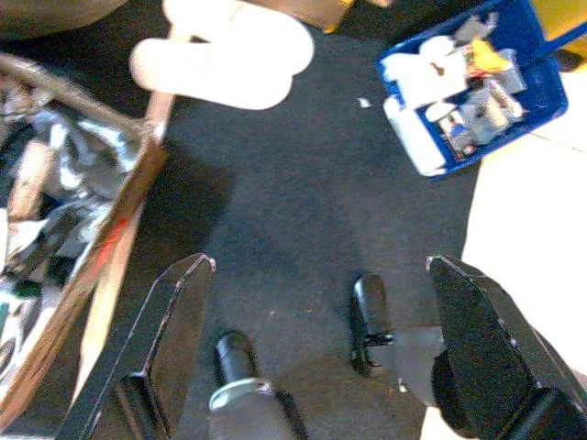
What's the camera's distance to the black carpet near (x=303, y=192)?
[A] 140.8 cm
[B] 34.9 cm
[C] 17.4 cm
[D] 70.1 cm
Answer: [D] 70.1 cm
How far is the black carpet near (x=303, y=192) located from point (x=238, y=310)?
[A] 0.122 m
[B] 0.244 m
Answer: [B] 0.244 m
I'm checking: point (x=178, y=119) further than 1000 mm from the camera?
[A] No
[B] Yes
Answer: [A] No
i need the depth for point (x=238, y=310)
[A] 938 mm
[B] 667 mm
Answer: [B] 667 mm
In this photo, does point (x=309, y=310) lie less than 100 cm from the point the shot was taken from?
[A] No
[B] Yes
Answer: [B] Yes
